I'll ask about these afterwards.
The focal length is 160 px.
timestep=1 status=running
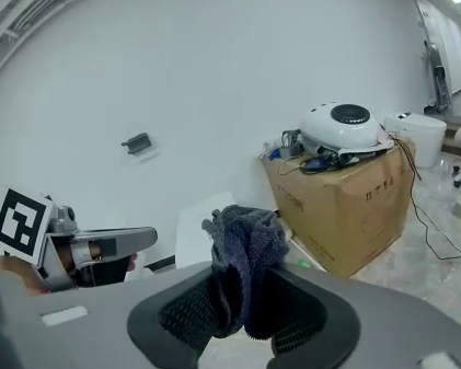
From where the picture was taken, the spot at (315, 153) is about 74 centimetres away.
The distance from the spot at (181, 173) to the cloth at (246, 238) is 121 centimetres.
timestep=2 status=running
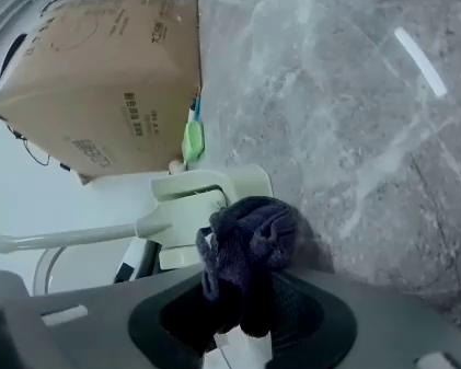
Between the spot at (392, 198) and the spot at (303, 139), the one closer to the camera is the spot at (392, 198).
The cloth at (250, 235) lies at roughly 10 centimetres from the camera.
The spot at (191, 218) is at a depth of 16 centimetres.
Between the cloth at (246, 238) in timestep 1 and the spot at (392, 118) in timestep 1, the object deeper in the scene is the spot at (392, 118) in timestep 1.
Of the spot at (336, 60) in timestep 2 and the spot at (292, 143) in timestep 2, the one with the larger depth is the spot at (292, 143) in timestep 2.
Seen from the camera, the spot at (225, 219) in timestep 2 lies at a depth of 10 centimetres.
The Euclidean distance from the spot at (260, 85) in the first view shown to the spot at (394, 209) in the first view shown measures 118 centimetres.
